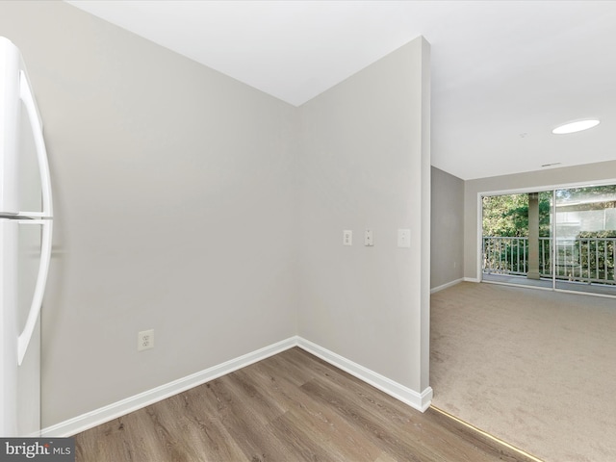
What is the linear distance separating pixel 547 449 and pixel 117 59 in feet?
10.4

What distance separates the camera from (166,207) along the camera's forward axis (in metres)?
1.67

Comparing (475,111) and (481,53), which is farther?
(475,111)

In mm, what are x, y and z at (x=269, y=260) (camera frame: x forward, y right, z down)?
(2219, -341, 257)

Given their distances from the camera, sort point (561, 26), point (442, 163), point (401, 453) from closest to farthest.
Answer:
point (401, 453) → point (561, 26) → point (442, 163)

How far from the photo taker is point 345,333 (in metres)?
2.05

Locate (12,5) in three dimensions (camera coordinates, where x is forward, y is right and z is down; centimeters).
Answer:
(121, -142, -108)

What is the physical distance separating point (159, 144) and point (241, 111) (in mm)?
707

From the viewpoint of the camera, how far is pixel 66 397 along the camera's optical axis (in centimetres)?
135

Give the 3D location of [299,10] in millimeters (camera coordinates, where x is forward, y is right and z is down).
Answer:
(1415, -46, -1232)

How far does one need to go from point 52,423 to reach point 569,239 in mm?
7189

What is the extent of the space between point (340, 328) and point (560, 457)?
51.9 inches

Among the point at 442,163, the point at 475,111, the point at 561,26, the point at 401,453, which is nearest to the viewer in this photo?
the point at 401,453

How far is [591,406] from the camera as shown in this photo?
1605mm

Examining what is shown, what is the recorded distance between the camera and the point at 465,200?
5.67 metres

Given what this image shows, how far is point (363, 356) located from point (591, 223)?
548cm

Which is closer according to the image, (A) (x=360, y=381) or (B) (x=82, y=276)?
(B) (x=82, y=276)

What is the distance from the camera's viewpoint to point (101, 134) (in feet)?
4.74

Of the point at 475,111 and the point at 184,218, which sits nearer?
the point at 184,218

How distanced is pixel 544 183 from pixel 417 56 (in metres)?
4.96

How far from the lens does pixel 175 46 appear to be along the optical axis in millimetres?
1682

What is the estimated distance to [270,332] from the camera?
2.23 metres

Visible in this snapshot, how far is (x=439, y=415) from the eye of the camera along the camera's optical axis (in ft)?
4.97
